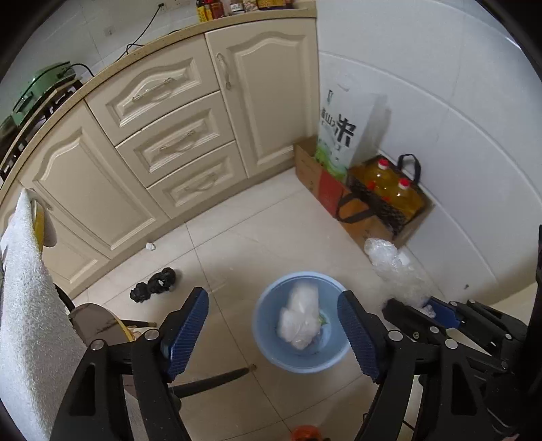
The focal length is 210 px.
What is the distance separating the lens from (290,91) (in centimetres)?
67.8

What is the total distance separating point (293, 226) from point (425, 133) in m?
0.64

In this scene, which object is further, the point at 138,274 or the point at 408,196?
the point at 138,274

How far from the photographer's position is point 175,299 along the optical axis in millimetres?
833

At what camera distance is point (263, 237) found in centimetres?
91.9

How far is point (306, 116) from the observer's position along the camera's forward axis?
797 mm

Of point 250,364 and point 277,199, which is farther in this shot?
point 277,199

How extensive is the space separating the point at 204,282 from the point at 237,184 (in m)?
0.47

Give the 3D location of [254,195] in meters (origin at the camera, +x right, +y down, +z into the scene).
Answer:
(-0.077, -0.161, 1.048)

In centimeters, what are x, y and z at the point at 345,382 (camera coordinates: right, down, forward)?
(26.4, 54.0, 56.1)

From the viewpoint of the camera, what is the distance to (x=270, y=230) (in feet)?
3.06

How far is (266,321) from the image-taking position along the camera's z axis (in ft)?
1.90

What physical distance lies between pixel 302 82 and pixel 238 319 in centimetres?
93.5

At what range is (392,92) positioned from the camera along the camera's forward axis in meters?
0.47

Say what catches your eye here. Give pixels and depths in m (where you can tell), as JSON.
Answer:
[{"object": "stool", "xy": [98, 322]}, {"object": "light blue bin", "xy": [268, 353], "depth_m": 0.458}, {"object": "clear plastic bag", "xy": [300, 317]}, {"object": "white sack", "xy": [342, 132]}]

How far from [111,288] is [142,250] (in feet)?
0.97

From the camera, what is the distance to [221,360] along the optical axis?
678 millimetres
